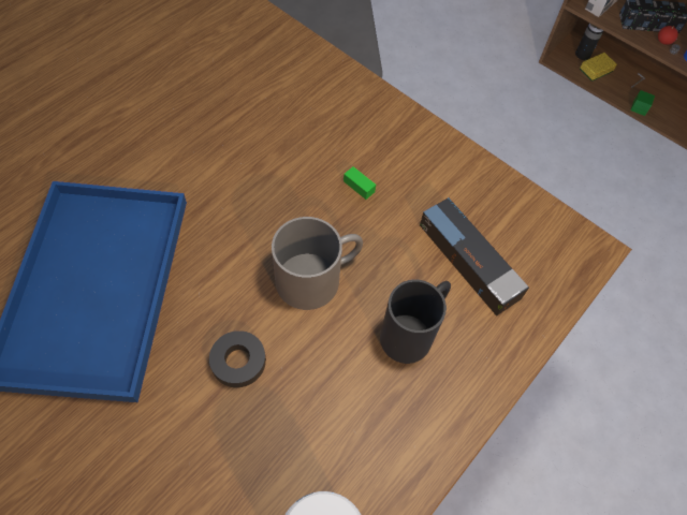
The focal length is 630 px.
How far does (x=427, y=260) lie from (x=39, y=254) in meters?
0.54

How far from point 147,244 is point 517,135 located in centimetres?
167.7

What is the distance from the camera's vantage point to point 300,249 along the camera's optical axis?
2.920 feet

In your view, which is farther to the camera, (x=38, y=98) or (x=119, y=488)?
(x=38, y=98)

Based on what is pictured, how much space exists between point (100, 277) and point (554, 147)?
70.44 inches

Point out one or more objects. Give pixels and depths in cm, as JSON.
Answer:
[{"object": "tray", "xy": [87, 294], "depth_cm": 86.0}, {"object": "mug", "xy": [413, 313], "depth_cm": 85.5}]

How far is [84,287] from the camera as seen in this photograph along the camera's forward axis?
86.5 cm

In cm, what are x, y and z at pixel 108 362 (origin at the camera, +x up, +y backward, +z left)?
(-13.3, -81.6, 29.8)

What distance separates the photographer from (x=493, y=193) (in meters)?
0.98

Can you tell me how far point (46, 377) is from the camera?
31.62 inches

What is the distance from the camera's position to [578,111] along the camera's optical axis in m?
2.32

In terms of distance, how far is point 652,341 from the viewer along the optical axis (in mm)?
1878

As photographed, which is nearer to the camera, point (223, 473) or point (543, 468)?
point (223, 473)

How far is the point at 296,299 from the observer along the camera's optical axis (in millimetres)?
842

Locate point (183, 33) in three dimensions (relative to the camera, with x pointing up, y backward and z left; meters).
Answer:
(0.391, -1.113, 0.280)

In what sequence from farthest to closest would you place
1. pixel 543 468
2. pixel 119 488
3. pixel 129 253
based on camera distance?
pixel 543 468
pixel 129 253
pixel 119 488

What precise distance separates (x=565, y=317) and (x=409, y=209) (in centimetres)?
27.4

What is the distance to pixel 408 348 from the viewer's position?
2.580ft
